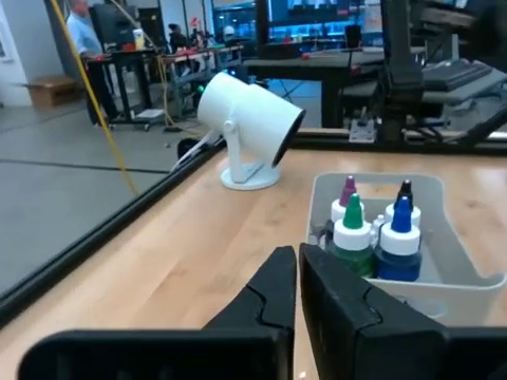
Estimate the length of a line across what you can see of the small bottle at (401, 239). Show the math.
Actual size ~ 2.9 cm
Edges: (379, 241), (419, 238)
Size in pixels = sqrt((419 - 379)**2 + (241 - 238)**2) = 40 px
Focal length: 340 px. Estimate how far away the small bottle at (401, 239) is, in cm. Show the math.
Distance = focal length * actual size / size in pixels = 340 * 2.9 / 40 = 24.6 cm
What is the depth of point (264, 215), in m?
0.50
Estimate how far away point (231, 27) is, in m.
4.28
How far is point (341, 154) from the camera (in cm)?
71.9
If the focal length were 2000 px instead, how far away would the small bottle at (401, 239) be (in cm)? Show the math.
Distance = focal length * actual size / size in pixels = 2000 * 2.9 / 40 = 145.0 cm
